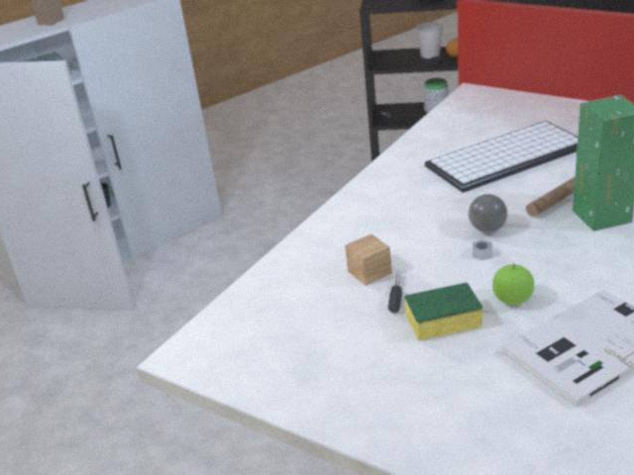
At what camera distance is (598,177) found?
133.8cm

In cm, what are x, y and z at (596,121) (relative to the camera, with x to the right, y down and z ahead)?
(44.1, -18.3, 130.2)

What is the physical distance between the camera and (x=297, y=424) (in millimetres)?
1093

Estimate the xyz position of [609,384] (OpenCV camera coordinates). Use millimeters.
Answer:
(384, 193, 1084)

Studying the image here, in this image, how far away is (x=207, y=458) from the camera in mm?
2178

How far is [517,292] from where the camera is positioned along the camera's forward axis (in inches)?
47.96

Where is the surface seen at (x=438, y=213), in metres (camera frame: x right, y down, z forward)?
(0.218, -0.044, 1.495)

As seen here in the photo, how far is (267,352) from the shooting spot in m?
1.220

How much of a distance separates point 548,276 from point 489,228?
5.50 inches

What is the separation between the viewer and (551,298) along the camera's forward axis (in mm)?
1256

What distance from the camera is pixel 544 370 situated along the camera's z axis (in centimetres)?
110.8

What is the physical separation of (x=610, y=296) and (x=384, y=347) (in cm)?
34.5

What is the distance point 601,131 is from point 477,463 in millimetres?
584

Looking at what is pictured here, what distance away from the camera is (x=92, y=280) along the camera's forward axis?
2.724 meters

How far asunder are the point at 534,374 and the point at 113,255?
179.8 cm

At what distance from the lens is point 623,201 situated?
4.511 feet

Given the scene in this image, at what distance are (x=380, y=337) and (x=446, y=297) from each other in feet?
0.372
